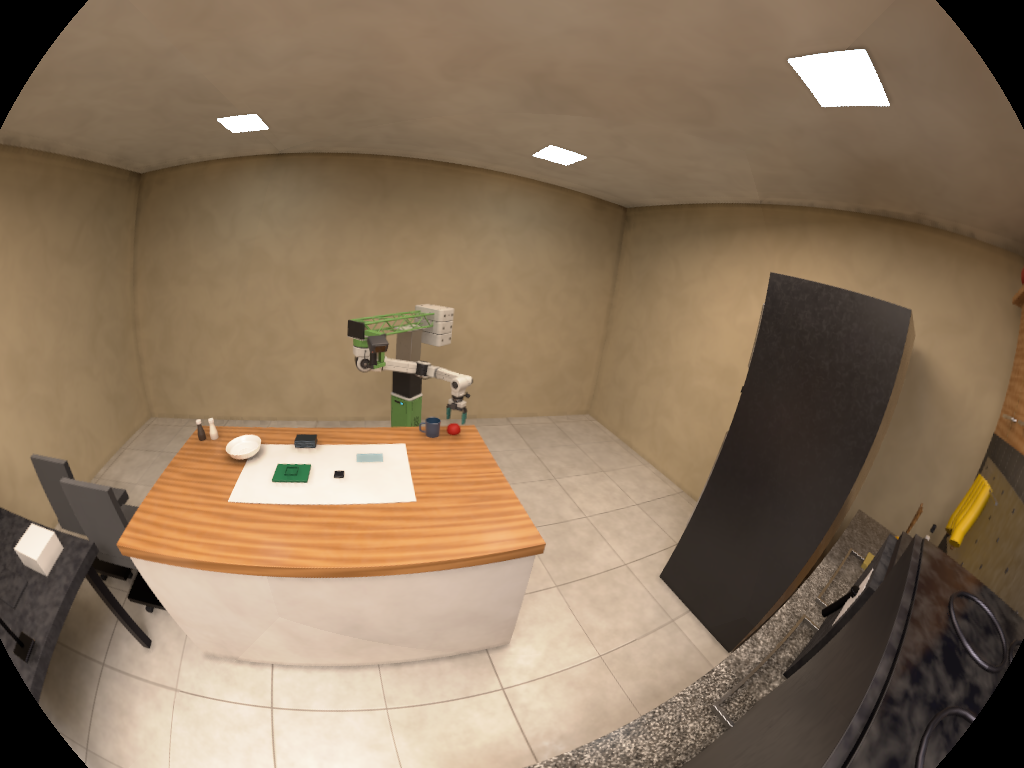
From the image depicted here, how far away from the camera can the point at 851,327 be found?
1019 millimetres

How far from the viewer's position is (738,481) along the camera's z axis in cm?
163.4

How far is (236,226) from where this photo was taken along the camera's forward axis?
251.7cm

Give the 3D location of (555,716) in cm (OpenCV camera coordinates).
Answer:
(21.6, 165.3, 113.6)

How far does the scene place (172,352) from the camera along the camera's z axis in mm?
2600

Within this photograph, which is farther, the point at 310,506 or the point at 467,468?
the point at 467,468

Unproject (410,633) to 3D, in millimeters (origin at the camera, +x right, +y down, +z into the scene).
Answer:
(-468, 1150, 1251)

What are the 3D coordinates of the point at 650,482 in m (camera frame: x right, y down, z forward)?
(1.485, 1.056, 3.393)

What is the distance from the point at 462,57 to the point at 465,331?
2938 mm

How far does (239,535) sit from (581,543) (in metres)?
2.292

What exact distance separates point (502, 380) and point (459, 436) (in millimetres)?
2315

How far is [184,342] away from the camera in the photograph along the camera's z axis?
264.3cm

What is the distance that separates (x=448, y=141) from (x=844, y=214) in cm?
336.3

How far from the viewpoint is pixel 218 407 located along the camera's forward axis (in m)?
3.046

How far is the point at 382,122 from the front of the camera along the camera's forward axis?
200.6 centimetres

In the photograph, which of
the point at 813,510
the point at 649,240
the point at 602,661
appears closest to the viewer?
the point at 813,510

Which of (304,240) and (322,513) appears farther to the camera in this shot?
(304,240)

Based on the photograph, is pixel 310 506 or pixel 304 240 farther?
pixel 304 240

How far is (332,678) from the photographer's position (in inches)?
44.17

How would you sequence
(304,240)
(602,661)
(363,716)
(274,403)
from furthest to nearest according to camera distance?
(274,403) → (304,240) → (602,661) → (363,716)

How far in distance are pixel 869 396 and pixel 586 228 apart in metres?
3.674

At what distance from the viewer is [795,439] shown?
4.320 ft

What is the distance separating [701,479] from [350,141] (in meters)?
4.731
